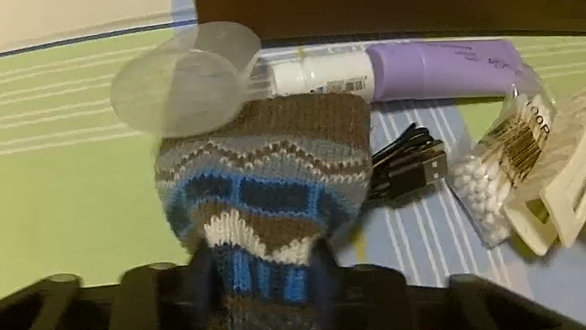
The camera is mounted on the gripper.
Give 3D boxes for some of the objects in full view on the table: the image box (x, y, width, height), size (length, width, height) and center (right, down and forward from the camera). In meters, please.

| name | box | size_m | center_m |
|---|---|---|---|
| purple tube | [366, 39, 169, 62] | [0.100, 0.035, 0.027] | [0.086, -0.050, 0.229] |

